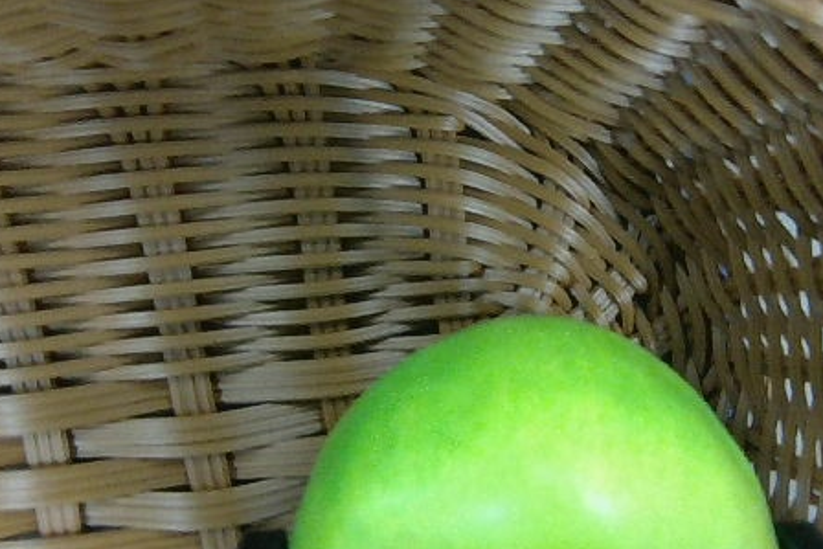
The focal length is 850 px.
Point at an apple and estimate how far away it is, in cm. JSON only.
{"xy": [533, 509], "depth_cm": 11.9}
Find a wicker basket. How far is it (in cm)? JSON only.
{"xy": [259, 98], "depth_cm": 17.7}
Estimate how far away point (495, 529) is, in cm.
11.9
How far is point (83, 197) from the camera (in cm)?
17.4
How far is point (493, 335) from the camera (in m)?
0.142
